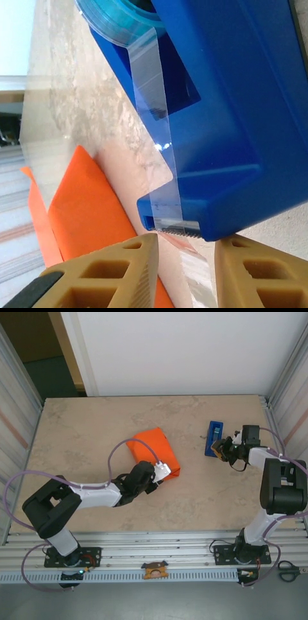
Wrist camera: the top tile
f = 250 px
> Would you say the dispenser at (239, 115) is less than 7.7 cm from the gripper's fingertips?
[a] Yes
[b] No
a
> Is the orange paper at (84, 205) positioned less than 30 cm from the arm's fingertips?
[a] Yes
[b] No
a
